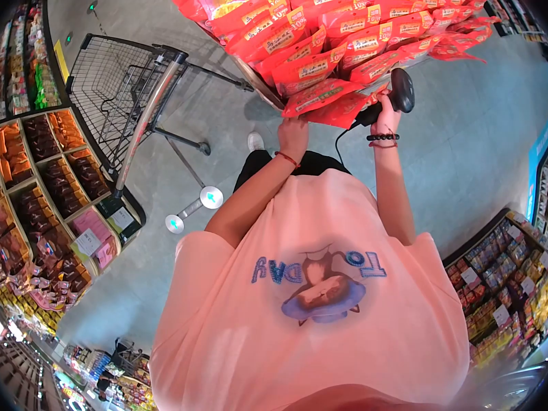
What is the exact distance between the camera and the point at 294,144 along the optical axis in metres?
0.443

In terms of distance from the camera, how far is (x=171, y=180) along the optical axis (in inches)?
58.24

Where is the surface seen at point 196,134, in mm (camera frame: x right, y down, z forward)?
(-518, -472, 1289)

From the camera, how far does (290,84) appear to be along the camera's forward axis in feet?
1.252

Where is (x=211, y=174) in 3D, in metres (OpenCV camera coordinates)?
(-0.445, -0.217, 1.439)

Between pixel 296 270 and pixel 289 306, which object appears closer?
pixel 289 306

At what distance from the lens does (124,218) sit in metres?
1.339

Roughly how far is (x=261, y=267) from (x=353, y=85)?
0.359 metres

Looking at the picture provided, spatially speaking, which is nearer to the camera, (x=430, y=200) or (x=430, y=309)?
(x=430, y=309)

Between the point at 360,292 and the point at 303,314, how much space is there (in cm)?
5.8

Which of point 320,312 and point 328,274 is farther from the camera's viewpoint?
point 328,274

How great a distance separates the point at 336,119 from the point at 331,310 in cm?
31.1

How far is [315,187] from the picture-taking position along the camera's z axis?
37.2cm

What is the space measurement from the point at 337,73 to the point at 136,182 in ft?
5.544

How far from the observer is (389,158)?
13.95 inches

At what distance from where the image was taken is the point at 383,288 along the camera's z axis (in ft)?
0.590

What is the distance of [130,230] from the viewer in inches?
53.64

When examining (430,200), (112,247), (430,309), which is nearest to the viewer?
(430,309)

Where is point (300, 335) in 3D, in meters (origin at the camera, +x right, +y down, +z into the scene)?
(0.022, 0.108, 0.150)

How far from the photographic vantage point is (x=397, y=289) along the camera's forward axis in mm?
178

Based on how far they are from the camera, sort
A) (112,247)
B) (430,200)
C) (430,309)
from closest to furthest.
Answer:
(430,309) < (112,247) < (430,200)

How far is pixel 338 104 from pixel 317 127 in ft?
3.016

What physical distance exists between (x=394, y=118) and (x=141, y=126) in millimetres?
592
